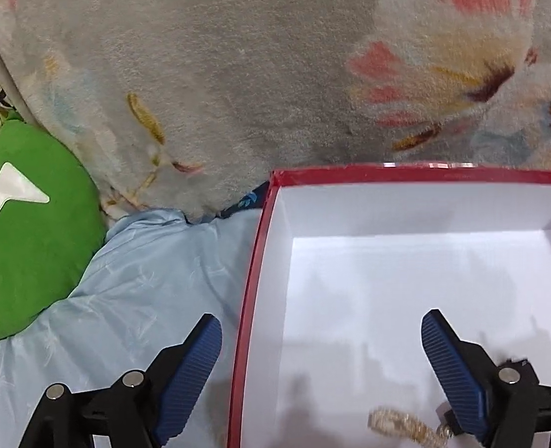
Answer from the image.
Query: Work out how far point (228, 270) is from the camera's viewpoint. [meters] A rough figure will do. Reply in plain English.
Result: Estimated at 0.32 metres.
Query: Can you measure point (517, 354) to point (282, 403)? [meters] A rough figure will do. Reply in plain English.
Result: Roughly 0.20 metres.
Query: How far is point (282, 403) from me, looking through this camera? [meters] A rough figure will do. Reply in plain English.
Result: I'd say 0.21 metres.
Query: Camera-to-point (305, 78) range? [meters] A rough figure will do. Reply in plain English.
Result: The depth is 0.26 metres.
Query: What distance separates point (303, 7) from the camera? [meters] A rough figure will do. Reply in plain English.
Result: Roughly 0.20 metres from the viewpoint.
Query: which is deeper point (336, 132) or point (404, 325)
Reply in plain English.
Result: Point (336, 132) is deeper.
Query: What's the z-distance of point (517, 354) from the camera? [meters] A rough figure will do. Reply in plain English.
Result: Roughly 0.18 metres from the viewpoint.
